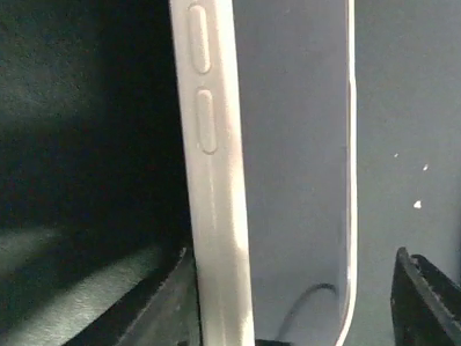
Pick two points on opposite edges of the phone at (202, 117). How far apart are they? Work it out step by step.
Physical span ≈ 1.0 cm
Edges: (181, 119), (239, 114)
Span in pixels = √((239 - 181)² + (119 - 114)²) = 58 px
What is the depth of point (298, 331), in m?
0.153
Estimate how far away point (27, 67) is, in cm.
8.2
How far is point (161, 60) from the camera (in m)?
0.103
